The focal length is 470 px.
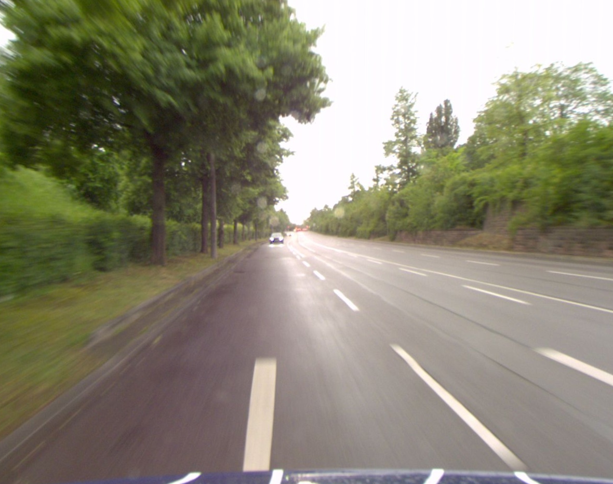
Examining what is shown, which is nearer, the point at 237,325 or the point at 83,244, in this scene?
the point at 237,325

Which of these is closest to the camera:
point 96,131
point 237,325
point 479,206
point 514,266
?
point 237,325

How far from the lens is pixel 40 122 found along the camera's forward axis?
1096 cm

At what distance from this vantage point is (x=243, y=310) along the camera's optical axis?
10.1 metres

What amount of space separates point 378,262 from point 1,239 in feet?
60.8

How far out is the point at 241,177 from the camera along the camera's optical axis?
961 inches

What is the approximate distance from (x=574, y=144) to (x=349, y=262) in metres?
11.6

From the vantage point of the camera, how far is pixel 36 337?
18.6 feet

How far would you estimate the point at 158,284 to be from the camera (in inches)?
459

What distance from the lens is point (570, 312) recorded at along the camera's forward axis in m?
9.29

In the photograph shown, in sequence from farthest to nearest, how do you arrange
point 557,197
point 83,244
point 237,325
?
point 557,197, point 83,244, point 237,325

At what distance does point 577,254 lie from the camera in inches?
804

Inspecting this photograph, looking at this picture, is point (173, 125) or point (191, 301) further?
point (173, 125)

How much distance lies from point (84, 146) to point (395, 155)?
46380 millimetres

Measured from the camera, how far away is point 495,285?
13636 mm

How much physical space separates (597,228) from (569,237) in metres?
1.52

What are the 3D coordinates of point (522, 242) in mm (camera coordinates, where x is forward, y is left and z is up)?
(24611, -10788, -12)

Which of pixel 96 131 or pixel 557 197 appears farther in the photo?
pixel 557 197

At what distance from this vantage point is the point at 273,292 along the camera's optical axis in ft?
43.0

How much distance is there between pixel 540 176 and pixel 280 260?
13991mm

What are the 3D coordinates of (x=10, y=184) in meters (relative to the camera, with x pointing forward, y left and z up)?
(20.09, 13.19, 2.54)

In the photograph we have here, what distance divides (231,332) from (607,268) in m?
15.4

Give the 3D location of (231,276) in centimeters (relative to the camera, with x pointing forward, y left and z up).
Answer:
(1800, 296, -129)
